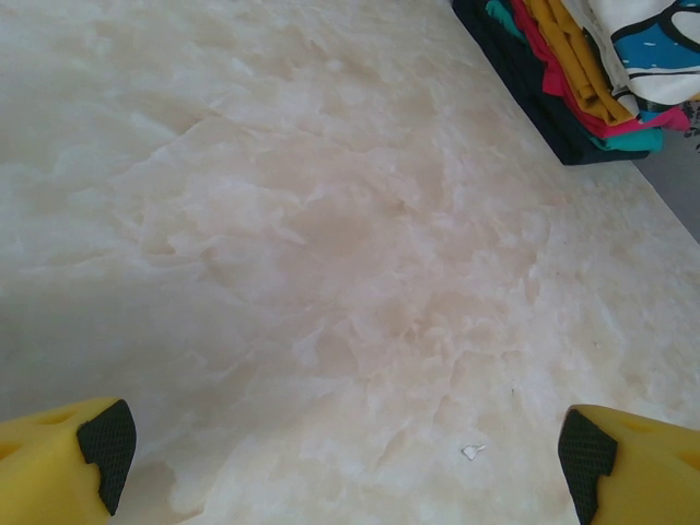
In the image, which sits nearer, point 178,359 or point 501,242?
point 178,359

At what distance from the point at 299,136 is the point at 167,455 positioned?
196 millimetres

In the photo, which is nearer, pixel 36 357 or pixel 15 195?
pixel 36 357

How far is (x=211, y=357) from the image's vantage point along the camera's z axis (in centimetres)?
18.8

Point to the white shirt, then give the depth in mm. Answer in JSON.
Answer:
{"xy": [656, 33], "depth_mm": 353}

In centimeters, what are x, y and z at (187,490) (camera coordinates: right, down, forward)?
(-5.9, 8.5, 16.1)

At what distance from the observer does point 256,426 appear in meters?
0.18

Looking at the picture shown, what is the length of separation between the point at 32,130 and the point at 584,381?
0.35 m

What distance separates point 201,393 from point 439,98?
314 mm

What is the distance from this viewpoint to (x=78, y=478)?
0.254ft

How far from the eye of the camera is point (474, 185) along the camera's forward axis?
1.105ft

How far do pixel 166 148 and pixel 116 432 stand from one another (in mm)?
176

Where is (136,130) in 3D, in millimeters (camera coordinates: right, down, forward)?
(-109, -71, 224)

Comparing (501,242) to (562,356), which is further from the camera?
(501,242)

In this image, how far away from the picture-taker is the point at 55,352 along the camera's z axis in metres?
0.16

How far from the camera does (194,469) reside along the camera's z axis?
0.17m

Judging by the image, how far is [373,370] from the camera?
0.22m

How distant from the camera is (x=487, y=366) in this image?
25.5 cm
